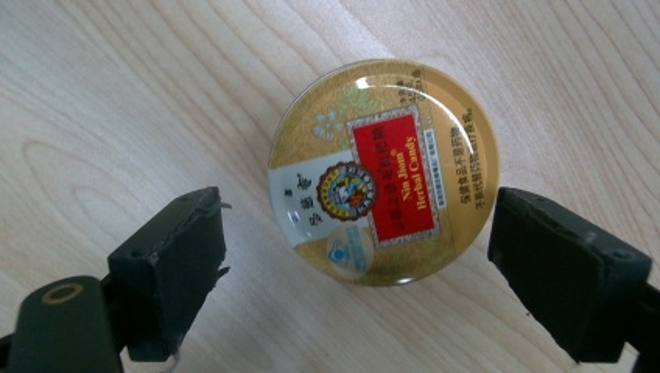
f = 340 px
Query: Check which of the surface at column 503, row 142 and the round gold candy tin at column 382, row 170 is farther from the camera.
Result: the surface at column 503, row 142
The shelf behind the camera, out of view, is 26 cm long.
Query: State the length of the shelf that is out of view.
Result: The shelf is 26 cm long.
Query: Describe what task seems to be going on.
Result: The gripper seems to be lined up over a round tin, perhaps to pick it up or after setting it down.
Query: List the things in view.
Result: A round gold tin of Nin Jiom Herbal Candy, a pale wood-grain surface and the gripper's black jaws are in view.
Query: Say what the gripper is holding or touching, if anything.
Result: The gripper doesn't appear to be holding anything, as its jaws are open.
